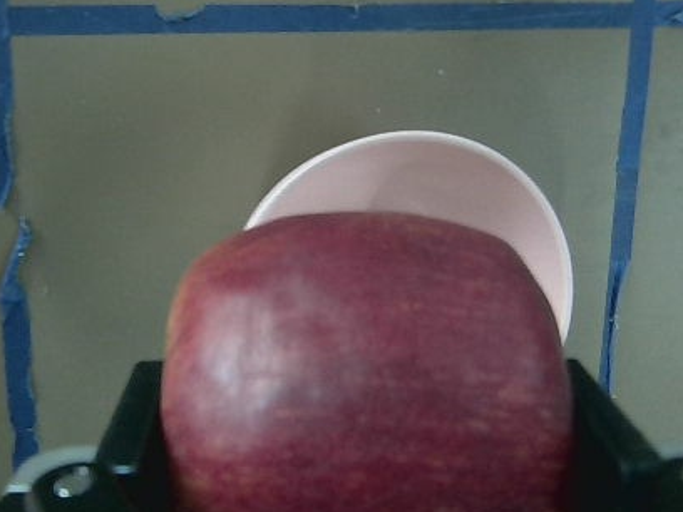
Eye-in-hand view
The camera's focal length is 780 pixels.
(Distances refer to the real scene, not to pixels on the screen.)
distance between the spot at (503, 337) and the spot at (251, 134):
7 in.
how much farther the spot at (568, 134) is than the spot at (61, 69):
2 in.
nearer the camera, the spot at (251, 134) or the spot at (503, 337):
The spot at (503, 337).
